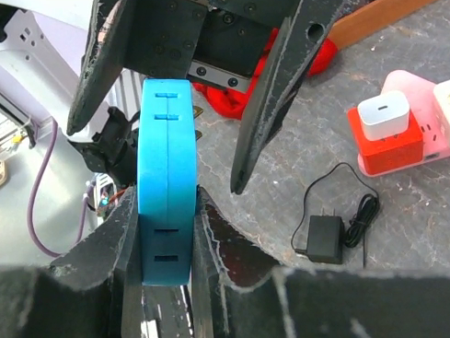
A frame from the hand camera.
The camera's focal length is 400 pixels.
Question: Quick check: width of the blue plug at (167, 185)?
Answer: 1.7 centimeters

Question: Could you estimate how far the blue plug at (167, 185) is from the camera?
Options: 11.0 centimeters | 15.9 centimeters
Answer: 11.0 centimeters

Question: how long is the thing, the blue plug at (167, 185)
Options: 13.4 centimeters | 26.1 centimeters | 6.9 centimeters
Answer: 6.9 centimeters

